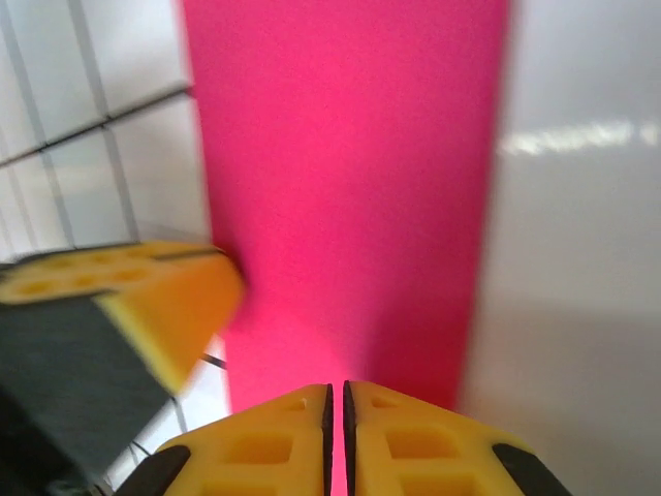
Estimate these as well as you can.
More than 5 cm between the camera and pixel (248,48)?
yes
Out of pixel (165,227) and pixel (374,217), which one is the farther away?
pixel (165,227)
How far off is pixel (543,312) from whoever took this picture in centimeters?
7.3 cm
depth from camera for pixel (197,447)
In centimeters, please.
6.3 cm
